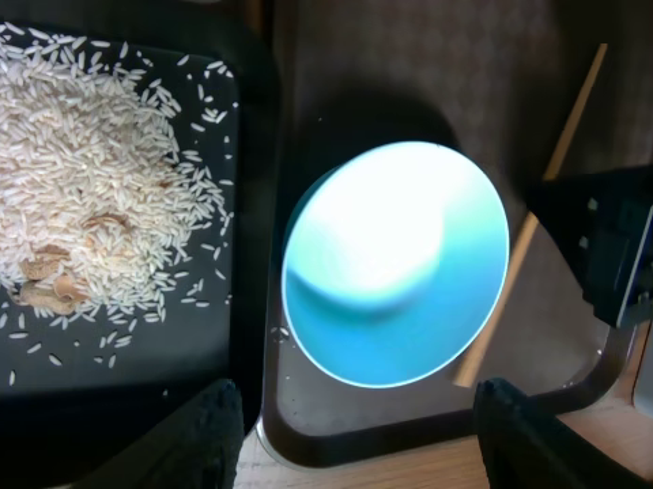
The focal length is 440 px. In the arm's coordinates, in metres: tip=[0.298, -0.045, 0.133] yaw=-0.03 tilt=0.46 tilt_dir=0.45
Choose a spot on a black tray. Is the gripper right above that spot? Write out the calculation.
Black tray: pixel (15, 436)
Where the gripper would land: (241, 252)
Gap right in the picture ≈ -0.104 m
Gap up in the picture ≈ -0.076 m
Picture right, in the arm's axes = (cos(yaw), sin(yaw)) = (cos(-0.03), sin(-0.03)) = (1.000, -0.030)
Picture up, in the arm's axes = (-sin(yaw), cos(yaw)) = (0.030, 1.000)
Move = gap right * picture right + gap up * picture up = -0.104 * (1.000, -0.030) + (-0.076) * (0.030, 1.000) = (-0.106, -0.073) m
New position = tip + move = (0.298, -0.045) + (-0.106, -0.073) = (0.192, -0.118) m
Distance to move = sqrt((-0.106)^2 + (-0.073)^2) = 0.129 m
Lined up (within 0.02 m)? 0.129 >= 0.02, so no
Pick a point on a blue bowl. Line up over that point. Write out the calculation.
Blue bowl: pixel (396, 257)
Where the gripper would land: (241, 252)
Gap right in the picture ≈ 0.086 m
Gap up in the picture ≈ -0.012 m
Picture right, in the arm's axes = (cos(yaw), sin(yaw)) = (cos(-0.03), sin(-0.03)) = (1.000, -0.030)
Picture up, in the arm's axes = (-sin(yaw), cos(yaw)) = (0.030, 1.000)
Move = gap right * picture right + gap up * picture up = 0.086 * (1.000, -0.030) + (-0.012) * (0.030, 1.000) = (0.086, -0.015) m
New position = tip + move = (0.298, -0.045) + (0.086, -0.015) = (0.384, -0.060) m
Distance to move = sqrt(0.086^2 + (-0.015)^2) = 0.087 m
Lined up to begin with (within 0.02 m)? 0.087 >= 0.02, so no
